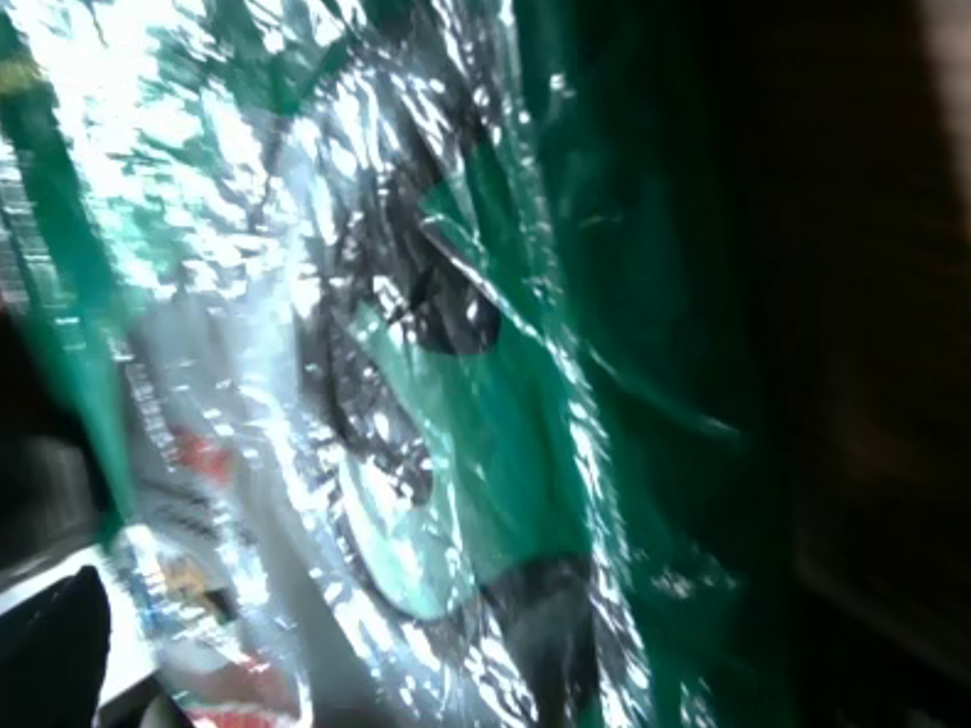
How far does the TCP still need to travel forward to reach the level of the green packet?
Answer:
0.7 cm
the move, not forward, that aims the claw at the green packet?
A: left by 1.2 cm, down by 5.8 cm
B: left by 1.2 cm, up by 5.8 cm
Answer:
B: left by 1.2 cm, up by 5.8 cm
